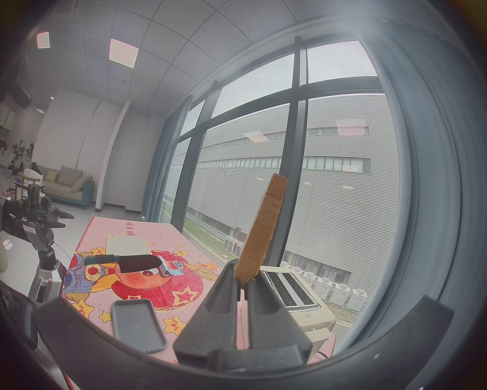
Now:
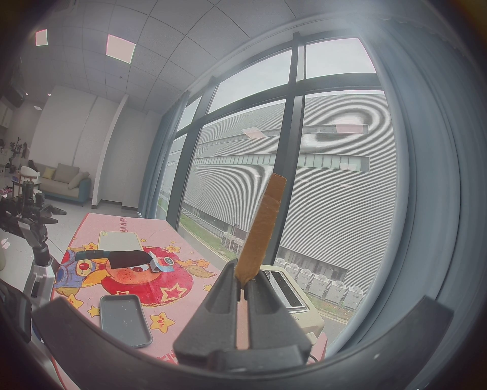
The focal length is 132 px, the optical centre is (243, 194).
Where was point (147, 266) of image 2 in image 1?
[157, 270]
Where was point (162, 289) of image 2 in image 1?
[173, 292]
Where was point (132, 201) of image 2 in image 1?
[135, 205]
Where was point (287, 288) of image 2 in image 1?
[298, 287]
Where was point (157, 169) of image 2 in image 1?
[160, 173]
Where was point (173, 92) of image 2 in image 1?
[175, 97]
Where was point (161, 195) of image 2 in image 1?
[165, 199]
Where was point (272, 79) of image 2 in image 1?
[274, 83]
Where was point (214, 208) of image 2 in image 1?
[219, 212]
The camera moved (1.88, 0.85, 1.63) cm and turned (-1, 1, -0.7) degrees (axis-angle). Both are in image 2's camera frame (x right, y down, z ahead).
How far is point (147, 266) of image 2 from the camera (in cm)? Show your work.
Match in image 1: (157, 270)
Lens distortion: too large to triangulate
Depth: about 38.7 cm
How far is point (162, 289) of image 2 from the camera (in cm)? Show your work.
Match in image 1: (173, 292)
Lens distortion: too large to triangulate
Depth: about 31.3 cm
